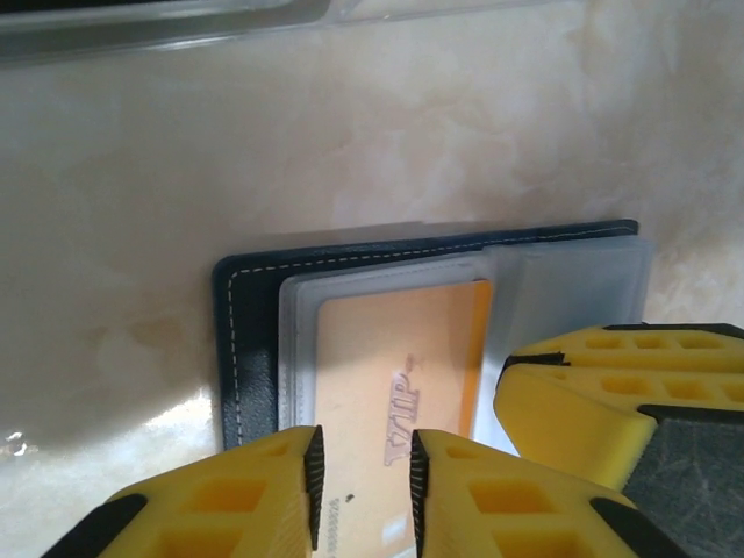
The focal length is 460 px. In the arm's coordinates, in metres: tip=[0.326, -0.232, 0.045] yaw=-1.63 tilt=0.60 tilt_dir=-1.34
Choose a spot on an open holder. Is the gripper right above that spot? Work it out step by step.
Open holder: pixel (247, 349)
Going straight down, the gripper lands at: (320, 404)
Offset right in the image ≈ -0.015 m
Offset up in the image ≈ 0.016 m
Image right, in the arm's axes = (cos(yaw), sin(yaw)) = (cos(-1.63), sin(-1.63)) = (-0.059, -0.998)
Image up, in the arm's axes = (-sin(yaw), cos(yaw)) = (0.998, -0.059)
Move = offset right · image right + offset up · image up = -0.015 · (-0.059, -0.998) + 0.016 · (0.998, -0.059) = (0.017, 0.014) m
Goal = tip + move = (0.326, -0.232) + (0.017, 0.014) = (0.343, -0.218) m
Length of the move = √(0.017² + 0.014²) = 0.022 m
Lined up (within 0.02 m)? 0.022 ≥ 0.02, so no
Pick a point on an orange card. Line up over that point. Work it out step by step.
Orange card: pixel (396, 349)
Going straight down, the gripper lands at: (320, 404)
Offset right in the image ≈ 0.021 m
Offset up in the image ≈ 0.010 m
Image right, in the arm's axes = (cos(yaw), sin(yaw)) = (cos(-1.63), sin(-1.63)) = (-0.059, -0.998)
Image up, in the arm's axes = (-sin(yaw), cos(yaw)) = (0.998, -0.059)
Move = offset right · image right + offset up · image up = 0.021 · (-0.059, -0.998) + 0.010 · (0.998, -0.059) = (0.009, -0.022) m
Goal = tip + move = (0.326, -0.232) + (0.009, -0.022) = (0.335, -0.254) m
Length of the move = √(0.009² + (-0.022)²) = 0.024 m
Lined up before moving (within 0.02 m)? 0.024 ≥ 0.02, so no
